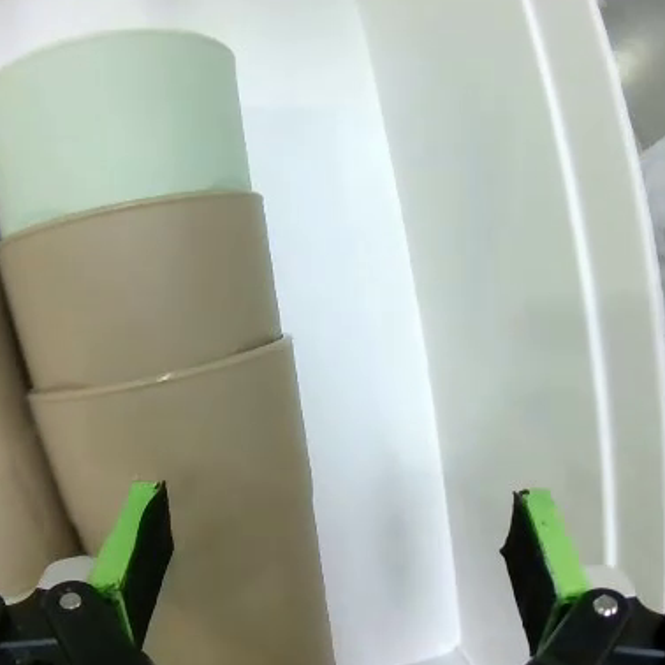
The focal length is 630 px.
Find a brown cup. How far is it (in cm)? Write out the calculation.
Location: (139, 291)
Opposite edges: (125, 205), (157, 373)
Size in pixels = sqrt((157 - 125)^2 + (373 - 205)^2) = 171 px
Actual size ≈ 4.1 cm
Depth = focal length * actual size / size in pixels = 630 * 4.1 / 171 = 15.1 cm
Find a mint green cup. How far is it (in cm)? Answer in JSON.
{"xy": [83, 159], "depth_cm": 14.7}
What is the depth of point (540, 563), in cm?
10.2
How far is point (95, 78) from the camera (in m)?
0.145
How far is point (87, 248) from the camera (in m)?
0.144
